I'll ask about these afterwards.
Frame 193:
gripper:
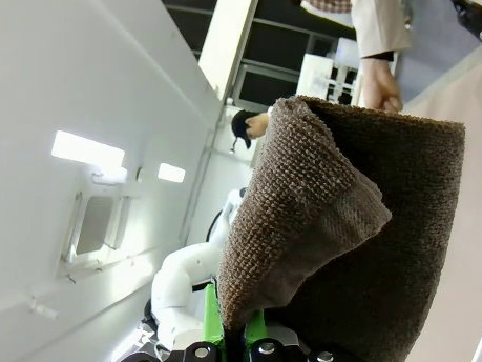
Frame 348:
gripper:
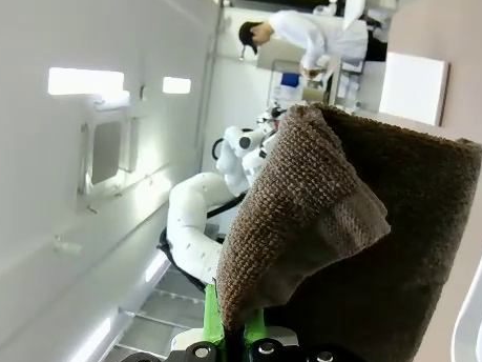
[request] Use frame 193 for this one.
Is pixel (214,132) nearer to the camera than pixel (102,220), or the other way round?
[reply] pixel (102,220)
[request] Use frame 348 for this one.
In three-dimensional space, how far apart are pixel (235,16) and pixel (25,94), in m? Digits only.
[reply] 4.0
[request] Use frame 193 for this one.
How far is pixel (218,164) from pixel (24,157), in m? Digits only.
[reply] 3.7
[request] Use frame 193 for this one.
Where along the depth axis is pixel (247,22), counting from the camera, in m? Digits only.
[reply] 5.3
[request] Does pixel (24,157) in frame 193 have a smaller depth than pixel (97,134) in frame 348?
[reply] yes
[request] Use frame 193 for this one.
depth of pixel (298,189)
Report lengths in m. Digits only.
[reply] 0.1
